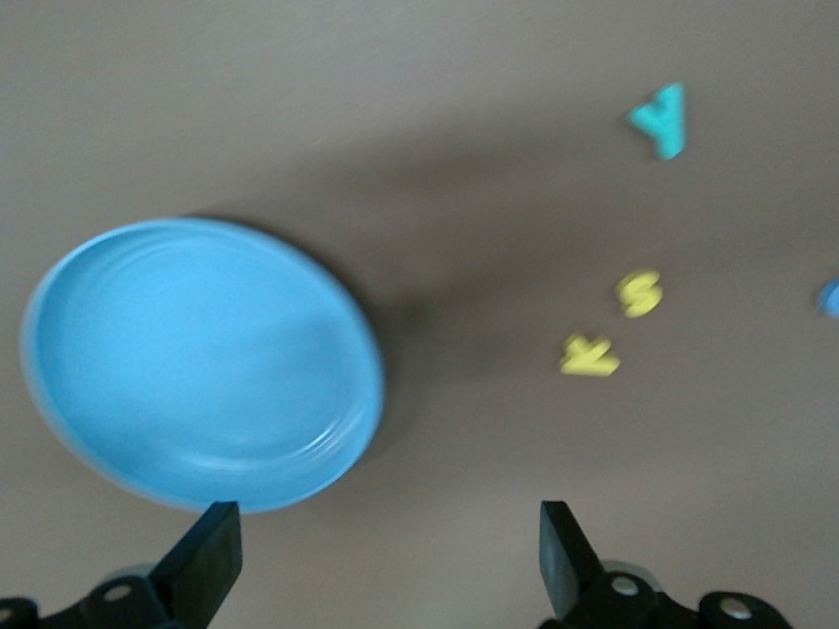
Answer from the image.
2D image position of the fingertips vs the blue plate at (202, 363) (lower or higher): lower
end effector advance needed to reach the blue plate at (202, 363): 15 centimeters
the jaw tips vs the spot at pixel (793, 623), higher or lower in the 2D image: higher
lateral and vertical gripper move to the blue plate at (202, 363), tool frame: left by 13 centimeters, up by 2 centimeters
